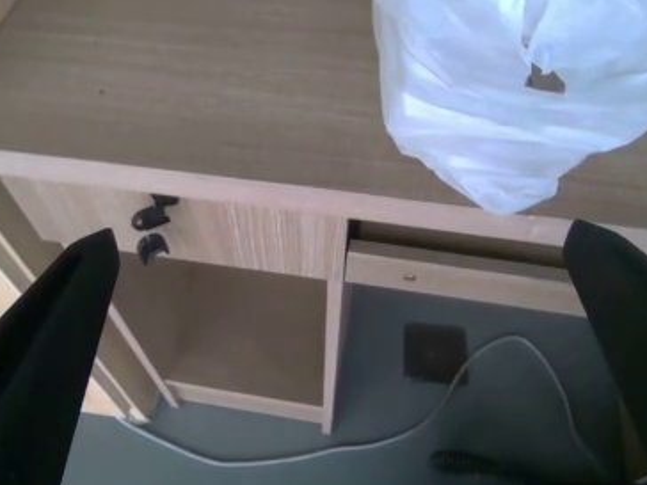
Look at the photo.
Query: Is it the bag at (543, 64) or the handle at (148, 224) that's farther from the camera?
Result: The handle, it's more distant.
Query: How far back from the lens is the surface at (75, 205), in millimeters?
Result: Around 464 mm.
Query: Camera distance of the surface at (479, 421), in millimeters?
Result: About 963 mm.
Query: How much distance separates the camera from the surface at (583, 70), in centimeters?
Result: Its depth is about 28.1 cm.
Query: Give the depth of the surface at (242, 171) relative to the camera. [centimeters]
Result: Depth: 38.9 cm.
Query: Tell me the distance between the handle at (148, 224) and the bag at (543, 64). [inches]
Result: Around 11.3 in, point to point.
